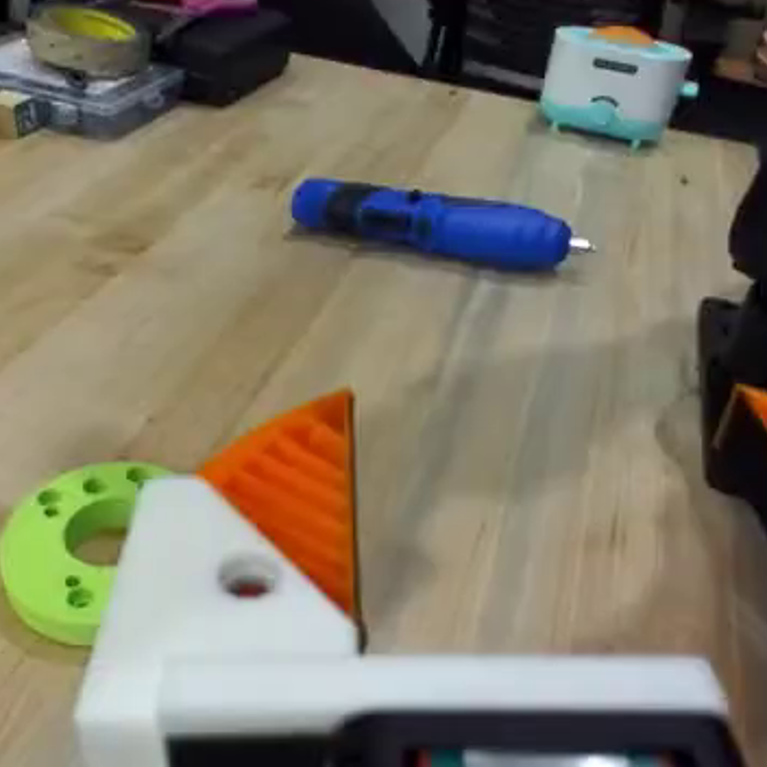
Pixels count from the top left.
Does the blue screwdriver surpass 2 centimetres in width? Write 1 for yes and 0 for no.
1
What would a ruler say the blue screwdriver is, lengthwise? Report lengths in centimeters.
I'd put the blue screwdriver at 22.6 centimetres.
camera to the blue screwdriver distance pls
Report lengths in centimeters.
I'd estimate 55.9 centimetres.
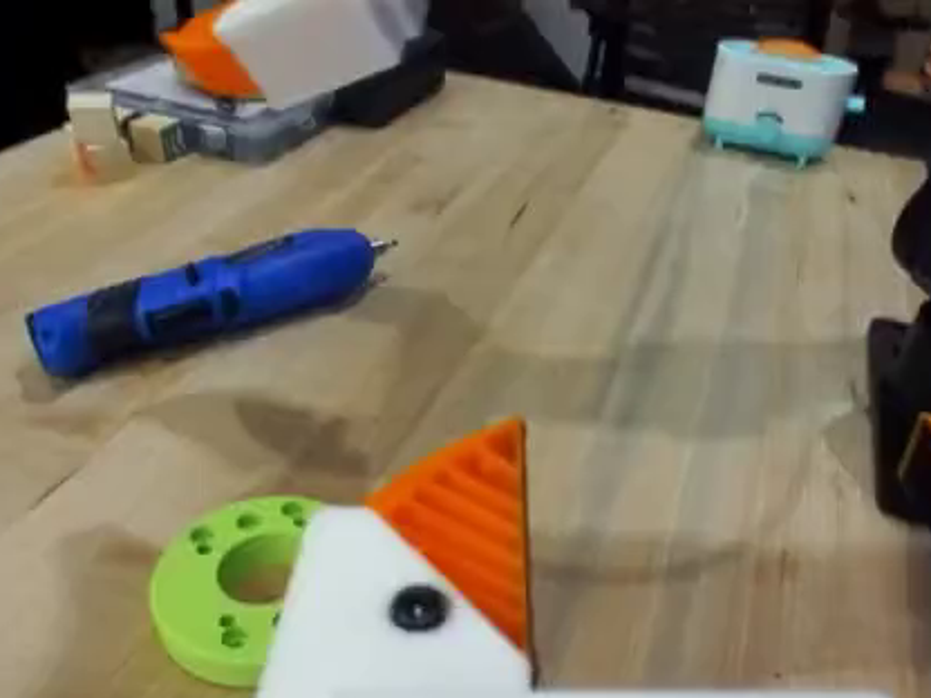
camera to the blue screwdriver distance pls
Report lengths in centimeters.
I'd estimate 49.2 centimetres.
